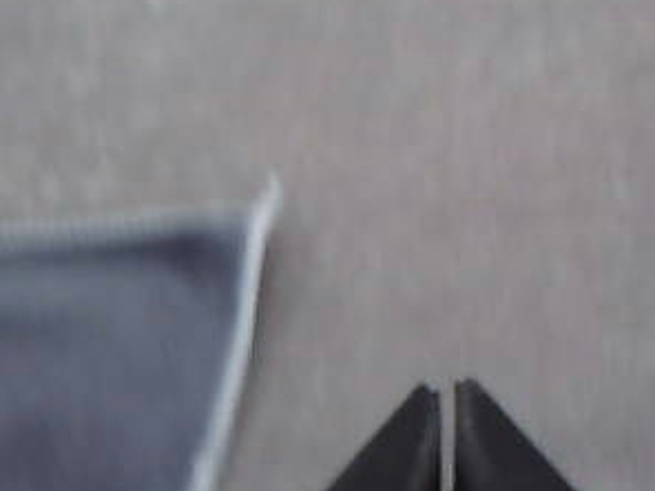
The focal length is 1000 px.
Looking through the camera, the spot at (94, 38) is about 20 inches away.
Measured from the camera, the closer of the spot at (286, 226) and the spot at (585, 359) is the spot at (585, 359).
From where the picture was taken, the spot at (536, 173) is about 15 inches away.
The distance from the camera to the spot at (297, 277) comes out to 14 inches.
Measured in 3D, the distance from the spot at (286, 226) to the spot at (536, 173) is 4 inches.
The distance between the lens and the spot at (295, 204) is 15 inches.
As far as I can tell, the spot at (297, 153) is 16 inches from the camera.
